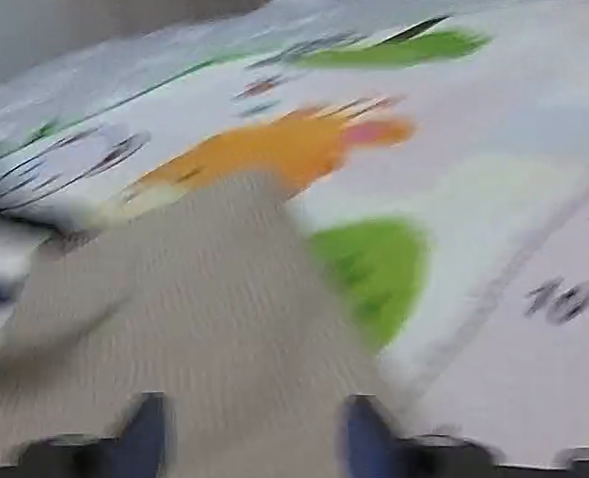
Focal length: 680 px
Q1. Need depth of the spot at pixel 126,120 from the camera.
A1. 0.84 m.

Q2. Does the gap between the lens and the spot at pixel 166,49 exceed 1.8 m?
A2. No.

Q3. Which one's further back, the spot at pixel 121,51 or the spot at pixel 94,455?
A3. The spot at pixel 121,51.

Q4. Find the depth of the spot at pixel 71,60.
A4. 1.65 m.

